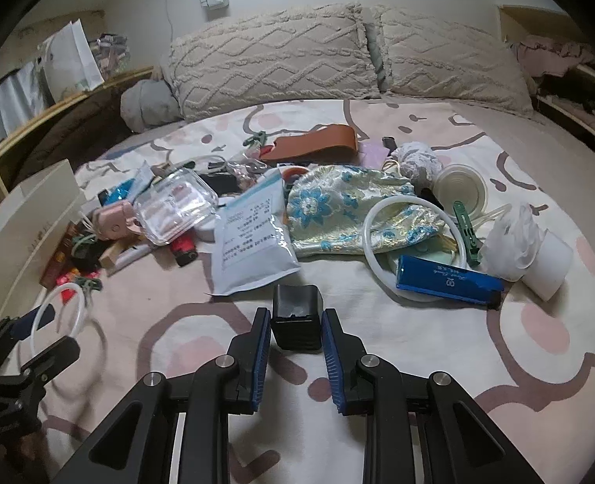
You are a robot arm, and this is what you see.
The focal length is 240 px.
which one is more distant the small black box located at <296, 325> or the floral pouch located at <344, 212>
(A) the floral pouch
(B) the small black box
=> (A)
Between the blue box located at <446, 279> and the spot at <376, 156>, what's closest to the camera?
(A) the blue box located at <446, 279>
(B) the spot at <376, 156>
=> (A)
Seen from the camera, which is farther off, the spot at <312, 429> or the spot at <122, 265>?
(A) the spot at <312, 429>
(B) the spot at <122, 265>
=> (B)
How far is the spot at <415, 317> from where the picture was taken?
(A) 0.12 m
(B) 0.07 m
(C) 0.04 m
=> (A)
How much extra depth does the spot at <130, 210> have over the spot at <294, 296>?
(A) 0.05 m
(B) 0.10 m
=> (B)
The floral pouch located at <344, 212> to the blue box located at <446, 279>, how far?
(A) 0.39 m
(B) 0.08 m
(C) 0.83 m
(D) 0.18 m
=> (B)
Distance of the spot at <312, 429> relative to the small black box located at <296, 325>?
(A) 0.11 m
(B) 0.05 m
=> (B)
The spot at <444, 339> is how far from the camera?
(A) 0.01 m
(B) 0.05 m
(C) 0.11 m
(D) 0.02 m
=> (C)
